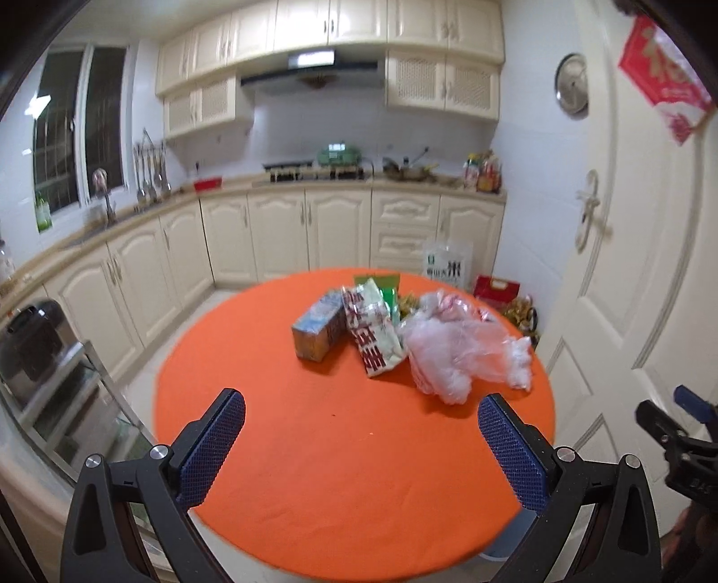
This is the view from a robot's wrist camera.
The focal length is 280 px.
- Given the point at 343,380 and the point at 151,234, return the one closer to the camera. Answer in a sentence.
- Of the point at 343,380 and the point at 151,234, the lower depth value goes to the point at 343,380.
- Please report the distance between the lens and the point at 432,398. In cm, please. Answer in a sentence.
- The camera is separated from the point at 432,398 by 33.6 cm.
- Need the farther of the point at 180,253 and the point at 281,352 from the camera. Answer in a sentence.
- Comparing the point at 180,253 with the point at 281,352, the object at greater depth is the point at 180,253.
